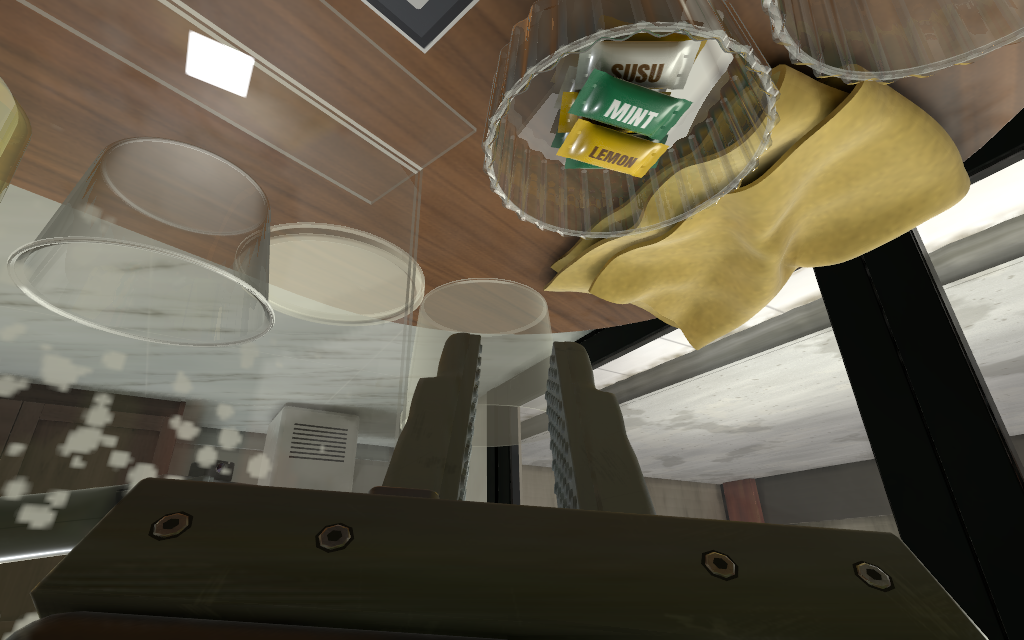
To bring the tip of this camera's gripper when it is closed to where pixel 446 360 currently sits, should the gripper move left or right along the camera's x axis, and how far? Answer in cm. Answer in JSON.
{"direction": "left", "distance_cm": 1.9}

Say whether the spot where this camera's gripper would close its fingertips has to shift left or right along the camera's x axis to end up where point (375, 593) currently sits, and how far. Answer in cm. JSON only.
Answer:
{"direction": "left", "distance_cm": 1.7}

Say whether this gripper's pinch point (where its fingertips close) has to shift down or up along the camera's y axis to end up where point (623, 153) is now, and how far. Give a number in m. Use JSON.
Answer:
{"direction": "up", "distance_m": 0.079}

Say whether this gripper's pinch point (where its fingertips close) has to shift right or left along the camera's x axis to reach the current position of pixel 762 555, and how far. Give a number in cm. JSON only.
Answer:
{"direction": "right", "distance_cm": 3.3}

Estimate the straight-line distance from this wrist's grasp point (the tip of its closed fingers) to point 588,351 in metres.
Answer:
1.360

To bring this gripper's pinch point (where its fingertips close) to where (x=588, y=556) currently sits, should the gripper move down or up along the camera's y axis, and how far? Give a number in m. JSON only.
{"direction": "down", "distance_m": 0.017}

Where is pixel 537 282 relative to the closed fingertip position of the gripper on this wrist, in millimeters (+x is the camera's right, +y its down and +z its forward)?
(16, -40, 184)

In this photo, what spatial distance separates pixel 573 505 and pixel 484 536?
0.033m

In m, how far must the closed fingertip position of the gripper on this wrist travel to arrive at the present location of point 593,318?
0.244

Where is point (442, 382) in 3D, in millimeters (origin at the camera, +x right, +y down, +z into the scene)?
(-17, 16, 128)

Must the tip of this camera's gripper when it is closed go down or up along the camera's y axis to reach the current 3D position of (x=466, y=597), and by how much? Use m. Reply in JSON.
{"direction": "down", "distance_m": 0.018}

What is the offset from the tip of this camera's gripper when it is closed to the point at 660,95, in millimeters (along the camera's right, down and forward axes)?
(51, -93, 17)

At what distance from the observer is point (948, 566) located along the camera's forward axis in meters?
0.709

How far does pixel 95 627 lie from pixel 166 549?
10mm

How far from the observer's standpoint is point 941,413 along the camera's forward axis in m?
0.752

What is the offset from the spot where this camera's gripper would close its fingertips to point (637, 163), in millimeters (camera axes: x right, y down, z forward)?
(49, -77, 43)

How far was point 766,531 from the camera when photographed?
7.4cm

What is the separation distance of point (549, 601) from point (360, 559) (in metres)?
0.024

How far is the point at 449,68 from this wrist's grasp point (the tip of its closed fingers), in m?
0.119

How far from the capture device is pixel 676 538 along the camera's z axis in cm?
7.2
